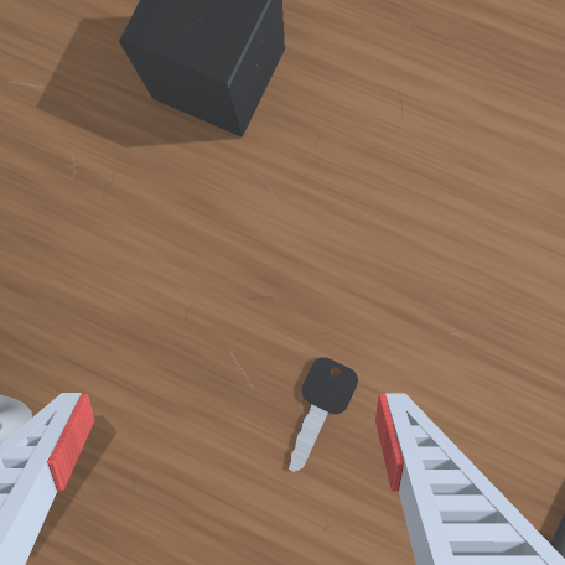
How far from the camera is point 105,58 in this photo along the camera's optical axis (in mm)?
215

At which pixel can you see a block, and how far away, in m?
[207,36], 0.170 m

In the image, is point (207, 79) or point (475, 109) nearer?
point (207, 79)

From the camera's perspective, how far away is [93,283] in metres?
0.203

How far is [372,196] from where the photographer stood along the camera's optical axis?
203mm

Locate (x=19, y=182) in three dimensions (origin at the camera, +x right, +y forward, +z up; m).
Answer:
(-0.109, 0.209, 0.041)

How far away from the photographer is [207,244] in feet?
0.666

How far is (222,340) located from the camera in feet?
0.649

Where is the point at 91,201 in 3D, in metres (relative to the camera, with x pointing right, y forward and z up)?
(-0.078, 0.207, 0.033)

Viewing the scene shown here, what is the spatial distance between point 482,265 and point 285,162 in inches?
3.44

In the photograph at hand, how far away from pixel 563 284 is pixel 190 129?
15.9cm

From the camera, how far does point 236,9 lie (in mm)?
171

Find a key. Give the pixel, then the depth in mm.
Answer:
(322, 403), 191 mm

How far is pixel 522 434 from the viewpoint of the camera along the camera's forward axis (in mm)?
189

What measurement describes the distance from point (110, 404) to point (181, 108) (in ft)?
0.398

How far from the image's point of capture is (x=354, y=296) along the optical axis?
19.8cm

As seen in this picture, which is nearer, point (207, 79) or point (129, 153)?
point (207, 79)
